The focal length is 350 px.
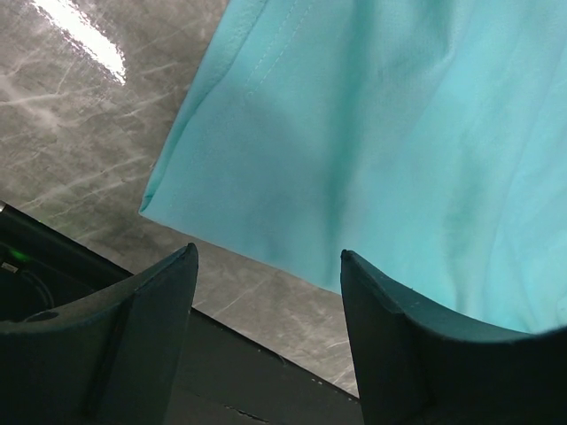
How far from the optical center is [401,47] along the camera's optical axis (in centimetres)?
17.5

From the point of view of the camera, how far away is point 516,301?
0.325 meters

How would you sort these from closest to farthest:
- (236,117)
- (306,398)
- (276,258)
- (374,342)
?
(374,342)
(236,117)
(276,258)
(306,398)

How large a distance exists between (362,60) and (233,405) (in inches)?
11.20

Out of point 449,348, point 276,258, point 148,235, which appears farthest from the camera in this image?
point 276,258

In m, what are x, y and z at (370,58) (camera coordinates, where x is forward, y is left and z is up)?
(0.174, -0.045, 0.079)

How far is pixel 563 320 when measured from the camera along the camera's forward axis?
0.365 meters

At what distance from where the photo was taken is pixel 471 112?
0.673 ft

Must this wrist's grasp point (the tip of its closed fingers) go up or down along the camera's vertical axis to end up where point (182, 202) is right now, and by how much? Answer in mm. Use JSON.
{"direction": "up", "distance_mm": 25}

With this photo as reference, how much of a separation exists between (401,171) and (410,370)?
0.165 metres

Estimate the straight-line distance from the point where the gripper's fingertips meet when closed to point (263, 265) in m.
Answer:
0.082

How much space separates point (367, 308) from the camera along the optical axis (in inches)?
4.13

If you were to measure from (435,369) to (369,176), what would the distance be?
16.4 centimetres

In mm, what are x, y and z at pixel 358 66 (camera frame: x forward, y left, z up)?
(175, -39, 75)

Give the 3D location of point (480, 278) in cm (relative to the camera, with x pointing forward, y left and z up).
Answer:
(29.2, -16.8, -5.4)

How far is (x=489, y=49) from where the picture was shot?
18.6cm

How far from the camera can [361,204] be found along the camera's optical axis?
0.221m

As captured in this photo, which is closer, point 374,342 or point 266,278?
point 374,342

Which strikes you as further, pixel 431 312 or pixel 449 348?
pixel 431 312

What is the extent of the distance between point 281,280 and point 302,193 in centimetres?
6.8

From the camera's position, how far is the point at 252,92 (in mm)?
170

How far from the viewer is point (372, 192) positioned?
0.218 metres

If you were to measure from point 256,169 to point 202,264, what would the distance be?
0.072 meters

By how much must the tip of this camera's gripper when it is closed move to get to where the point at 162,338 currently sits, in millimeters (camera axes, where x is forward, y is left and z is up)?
(-42, 31, -21)

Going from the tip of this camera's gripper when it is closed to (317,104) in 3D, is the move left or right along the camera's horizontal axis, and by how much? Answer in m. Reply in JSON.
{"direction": "right", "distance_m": 0.024}

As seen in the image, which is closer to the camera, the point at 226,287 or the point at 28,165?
the point at 28,165

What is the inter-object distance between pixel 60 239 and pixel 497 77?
0.857 ft
